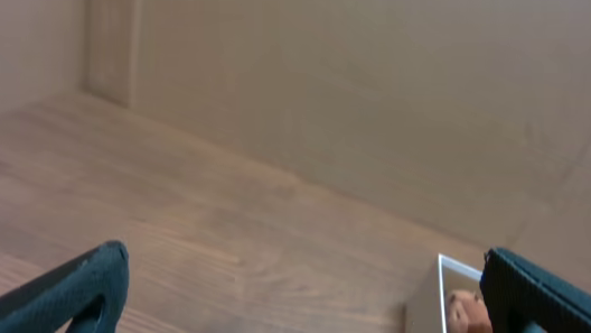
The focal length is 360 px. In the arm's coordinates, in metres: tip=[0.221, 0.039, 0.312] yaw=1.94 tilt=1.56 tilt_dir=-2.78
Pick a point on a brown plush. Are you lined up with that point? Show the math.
Brown plush: pixel (467, 312)
Going straight down, the gripper lands: below the picture
Error right in the picture ≈ 0.263 m
Error up in the picture ≈ 0.201 m
Picture right, in the arm's axes = (cos(yaw), sin(yaw)) = (cos(1.94), sin(1.94)) = (-0.361, 0.933)
Picture up, in the arm's axes = (-sin(yaw), cos(yaw)) = (-0.933, -0.361)
Move = error right · picture right + error up · picture up = 0.263 · (-0.361, 0.933) + 0.201 · (-0.933, -0.361) = (-0.282, 0.173) m
Goal = tip + move = (0.221, 0.039) + (-0.282, 0.173) = (-0.061, 0.212) m
Length of the move = √((-0.282)² + 0.173²) = 0.331 m
Lined up (within 0.02 m)? 0.331 ≥ 0.02, so no
